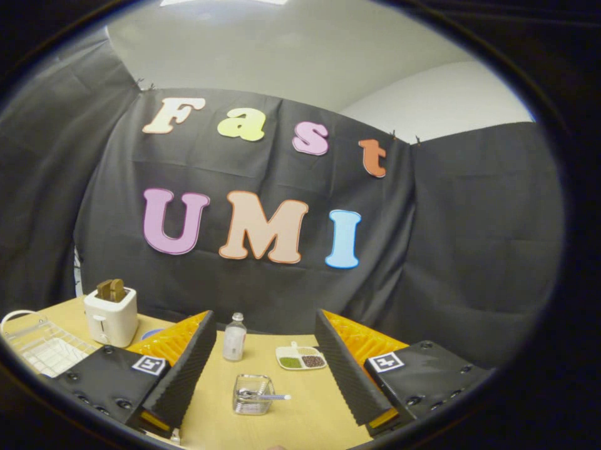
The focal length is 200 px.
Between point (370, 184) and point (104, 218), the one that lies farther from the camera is point (370, 184).
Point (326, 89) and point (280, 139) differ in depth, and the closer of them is point (280, 139).
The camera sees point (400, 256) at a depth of 102.4 cm.
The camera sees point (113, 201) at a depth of 67.2 cm.
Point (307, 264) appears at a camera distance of 91.0 cm.
